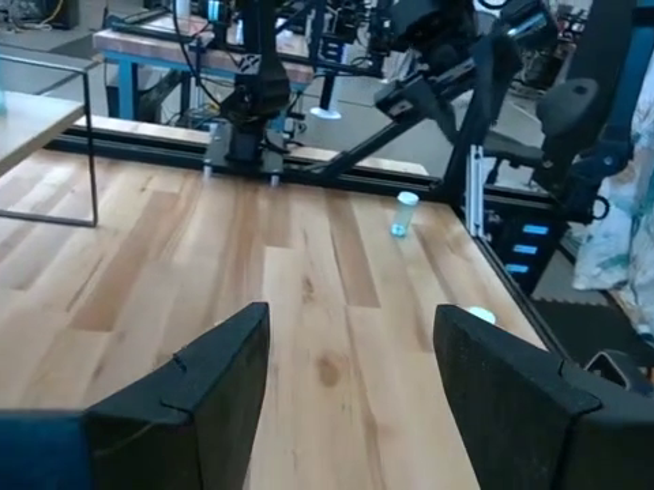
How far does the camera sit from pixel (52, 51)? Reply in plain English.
In this image, the depth of pixel (52, 51) is roughly 378.1 centimetres.
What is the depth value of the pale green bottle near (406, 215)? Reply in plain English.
The estimated depth of the pale green bottle near (406, 215) from the camera is 64.0 centimetres.
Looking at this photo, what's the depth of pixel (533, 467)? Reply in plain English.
In camera coordinates, pixel (533, 467) has a depth of 6.8 centimetres.
